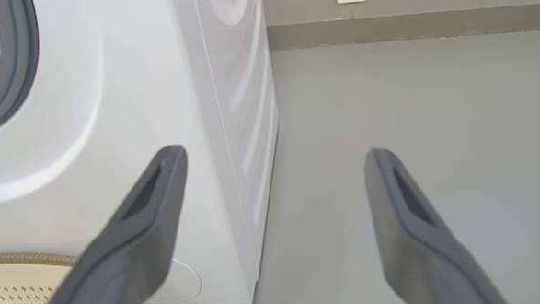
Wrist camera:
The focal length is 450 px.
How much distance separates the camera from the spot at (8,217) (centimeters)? About 50.2 cm.
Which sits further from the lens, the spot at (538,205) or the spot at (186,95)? The spot at (538,205).
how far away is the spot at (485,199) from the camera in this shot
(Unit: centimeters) About 68.4 cm.
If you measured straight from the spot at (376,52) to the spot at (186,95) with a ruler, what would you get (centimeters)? About 81.5 cm.
